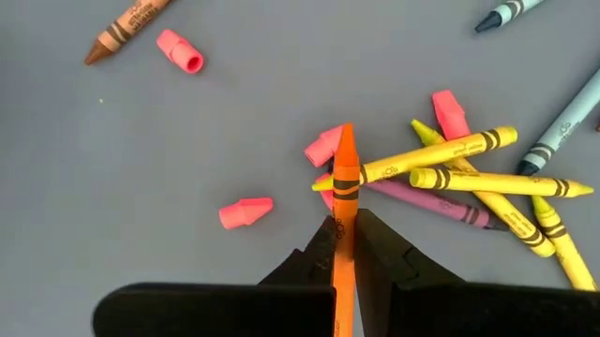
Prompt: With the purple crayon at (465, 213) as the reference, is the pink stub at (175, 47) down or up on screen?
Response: Up.

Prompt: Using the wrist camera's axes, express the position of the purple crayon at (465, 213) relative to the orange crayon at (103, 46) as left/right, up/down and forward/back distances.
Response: 7 inches to the right / 3 inches down / 0 inches forward.

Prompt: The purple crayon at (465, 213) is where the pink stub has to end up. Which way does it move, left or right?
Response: Right.

